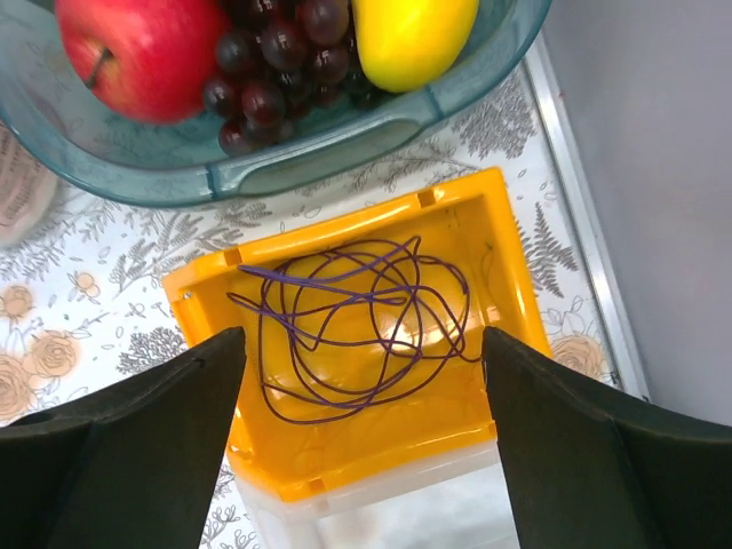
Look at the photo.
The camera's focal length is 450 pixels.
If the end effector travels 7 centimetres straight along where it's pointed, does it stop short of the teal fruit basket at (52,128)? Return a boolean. true
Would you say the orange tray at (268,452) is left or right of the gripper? left
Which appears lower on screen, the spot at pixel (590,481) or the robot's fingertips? the spot at pixel (590,481)
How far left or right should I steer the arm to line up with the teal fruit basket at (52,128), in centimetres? 13.1 to the left
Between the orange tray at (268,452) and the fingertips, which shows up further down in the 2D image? the orange tray at (268,452)
